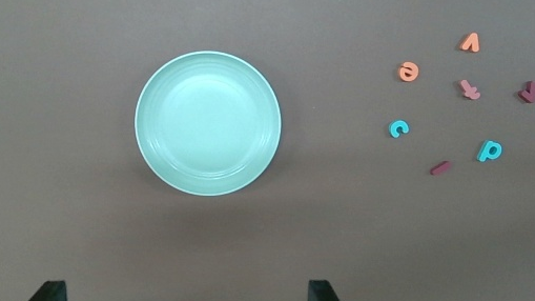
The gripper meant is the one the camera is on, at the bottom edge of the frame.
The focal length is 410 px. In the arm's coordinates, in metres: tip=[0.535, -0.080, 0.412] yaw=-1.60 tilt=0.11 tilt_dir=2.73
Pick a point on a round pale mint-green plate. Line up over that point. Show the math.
Round pale mint-green plate: pixel (207, 119)
Going straight down, the gripper lands at: (219, 123)
Offset right in the picture: about -0.017 m
Offset up in the picture: about 0.006 m
Picture right, in the arm's axes = (cos(yaw), sin(yaw)) = (cos(-1.60), sin(-1.60)) = (-0.029, -1.000)
Picture up, in the arm's axes = (-sin(yaw), cos(yaw)) = (1.000, -0.029)
Move = offset right * picture right + offset up * picture up = -0.017 * (-0.029, -1.000) + 0.006 * (1.000, -0.029) = (0.006, 0.017) m
New position = tip + move = (0.535, -0.080) + (0.006, 0.017) = (0.541, -0.063) m
Distance to move = sqrt(0.006^2 + 0.017^2) = 0.018 m
Already lined up (within 0.02 m)? 0.018 < 0.02, so yes
